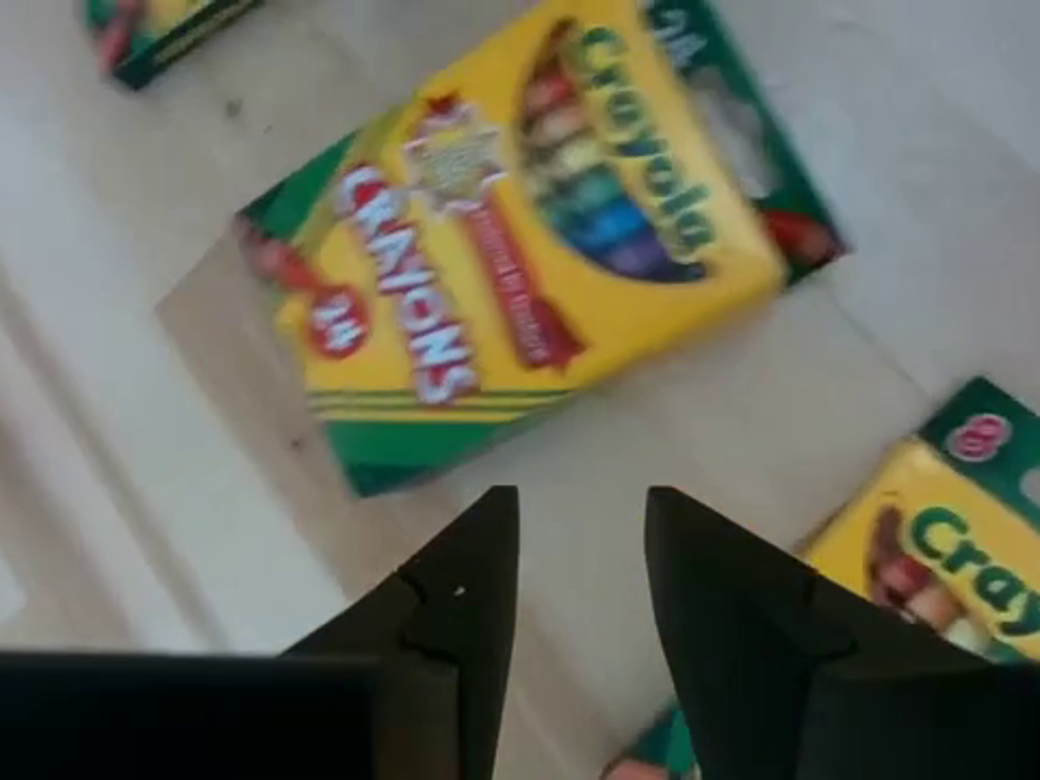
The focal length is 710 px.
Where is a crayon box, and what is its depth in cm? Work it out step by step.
Pixel: (518, 235)
Edges: (286, 340), (759, 100)
Size in pixels = sqrt((759 - 286)**2 + (340 - 100)**2) = 530 px
Actual size ~ 11.2 cm
Distance from the camera = focal length * actual size / size in pixels = 710 * 11.2 / 530 = 15.0 cm
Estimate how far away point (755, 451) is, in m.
0.15
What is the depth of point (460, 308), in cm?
14.1
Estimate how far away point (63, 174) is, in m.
0.21
